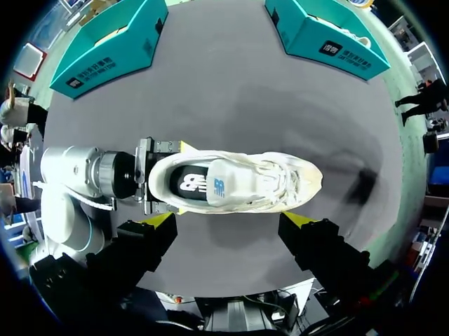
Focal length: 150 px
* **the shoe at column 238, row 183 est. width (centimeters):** 8.1
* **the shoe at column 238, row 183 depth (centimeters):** 20.1
